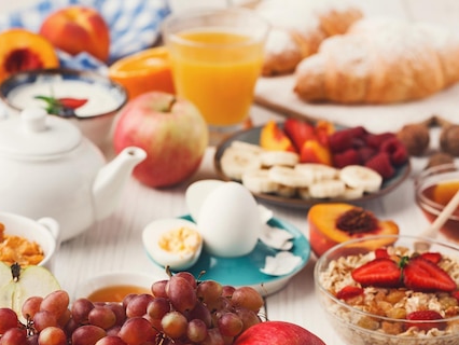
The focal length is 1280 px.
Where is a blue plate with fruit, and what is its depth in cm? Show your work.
Pixel: (303, 195)
Opposite edges: (214, 165), (408, 174)
Size in the image = sqrt((408 - 214)^2 + (174 - 165)^2) = 194 px
Real size ≈ 16.3 cm
Distance = focal length * real size / size in the image = 1280 * 16.3 / 194 = 107.5 cm
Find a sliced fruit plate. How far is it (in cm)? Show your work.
Pixel: (292, 166)
Opposite edges: (214, 160), (400, 183)
Size in the image = sqrt((400 - 214)^2 + (183 - 160)^2) = 187 px
Real size ≈ 15.3 cm
Distance = focal length * real size / size in the image = 1280 * 15.3 / 187 = 104.7 cm
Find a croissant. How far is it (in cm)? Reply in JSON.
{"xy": [383, 64], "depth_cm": 121.7}
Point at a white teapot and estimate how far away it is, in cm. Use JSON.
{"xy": [31, 170], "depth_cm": 96.2}
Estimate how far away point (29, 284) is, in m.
0.809
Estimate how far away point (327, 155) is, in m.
1.090
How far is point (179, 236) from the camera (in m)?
0.956
